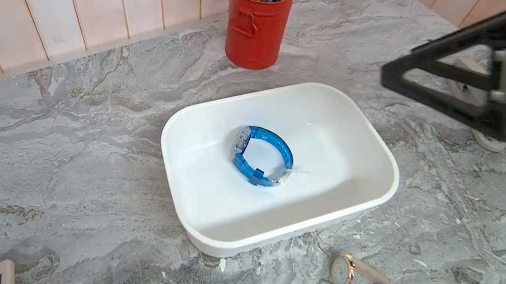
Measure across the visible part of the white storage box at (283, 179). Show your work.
Real span ~ 16.6 cm
Edge pixels: (257, 92), (300, 233)
Apparent span = sqrt((300 - 257)**2 + (233 - 92)**2) = 147 px
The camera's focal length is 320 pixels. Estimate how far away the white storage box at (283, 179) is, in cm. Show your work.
Depth = focal length * real span / apparent span = 320 * 16.6 / 147 = 36.1 cm
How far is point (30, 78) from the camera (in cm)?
47.7
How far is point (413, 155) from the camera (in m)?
0.423
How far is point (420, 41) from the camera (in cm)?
57.5
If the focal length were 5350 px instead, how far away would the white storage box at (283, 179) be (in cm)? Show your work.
Depth = focal length * real span / apparent span = 5350 * 16.6 / 147 = 604.1 cm
